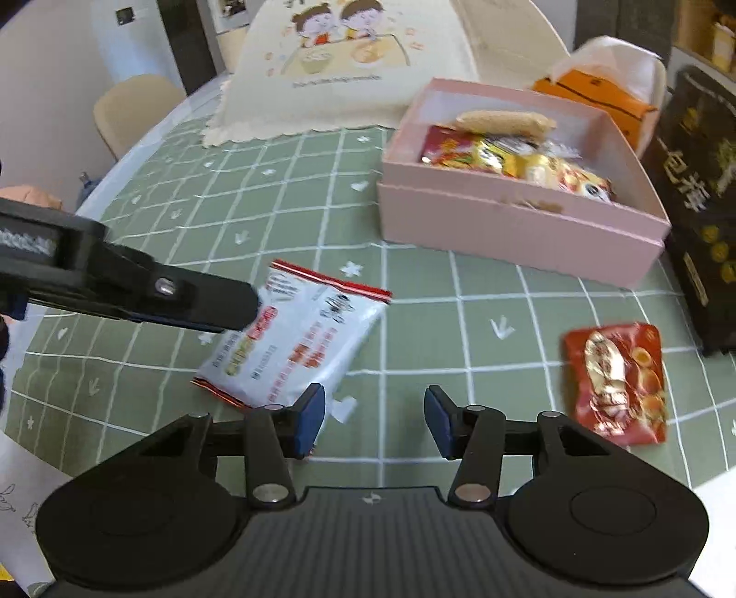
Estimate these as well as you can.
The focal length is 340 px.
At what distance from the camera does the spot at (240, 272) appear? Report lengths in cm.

Roughly 24.7 cm

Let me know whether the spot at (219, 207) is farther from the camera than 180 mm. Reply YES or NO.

YES

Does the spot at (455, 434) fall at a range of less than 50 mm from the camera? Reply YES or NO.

NO

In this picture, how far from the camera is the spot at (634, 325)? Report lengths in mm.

Roughly 171 mm

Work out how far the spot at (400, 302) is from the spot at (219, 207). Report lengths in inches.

Roughly 8.4 in

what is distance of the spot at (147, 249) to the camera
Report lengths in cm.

Roughly 28.2 cm

